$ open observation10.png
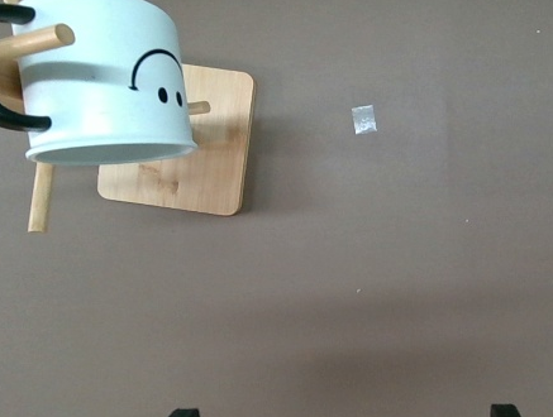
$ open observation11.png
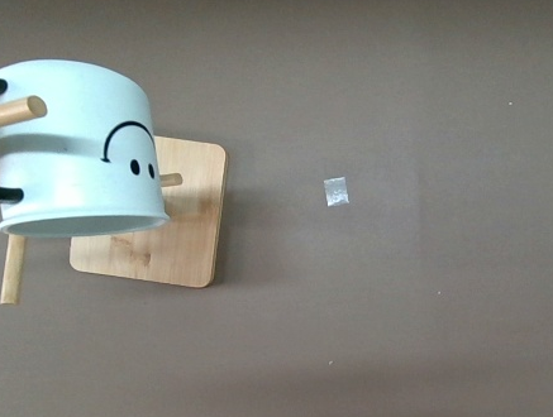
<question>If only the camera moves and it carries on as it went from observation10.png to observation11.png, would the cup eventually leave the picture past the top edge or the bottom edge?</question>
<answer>the bottom edge</answer>
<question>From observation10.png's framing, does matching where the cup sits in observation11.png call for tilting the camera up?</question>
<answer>yes</answer>
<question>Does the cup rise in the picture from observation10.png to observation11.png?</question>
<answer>no</answer>
